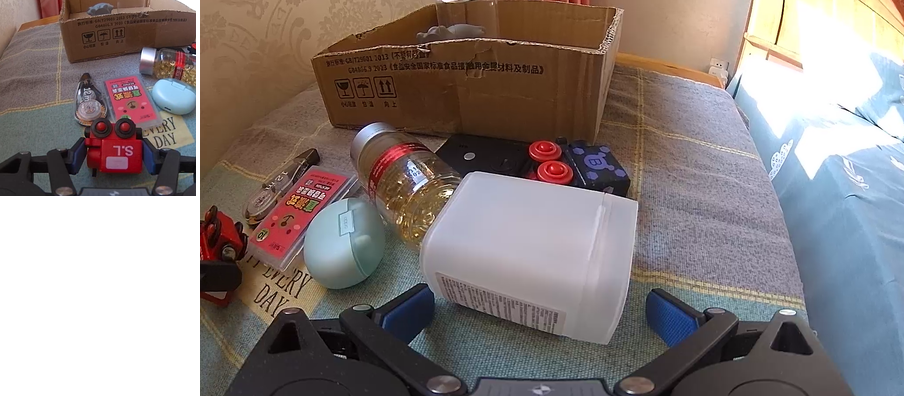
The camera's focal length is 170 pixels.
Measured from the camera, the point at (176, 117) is 7.5 inches away.
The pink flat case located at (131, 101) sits 7.9 inches from the camera.
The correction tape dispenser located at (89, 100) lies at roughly 8.1 inches from the camera.
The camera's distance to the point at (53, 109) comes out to 8.5 inches.
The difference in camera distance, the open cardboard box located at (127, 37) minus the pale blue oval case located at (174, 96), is 3.0 inches.
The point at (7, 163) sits 3.2 inches from the camera.
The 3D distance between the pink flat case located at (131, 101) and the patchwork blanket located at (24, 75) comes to 6.9 inches.
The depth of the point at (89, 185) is 5.7 inches.
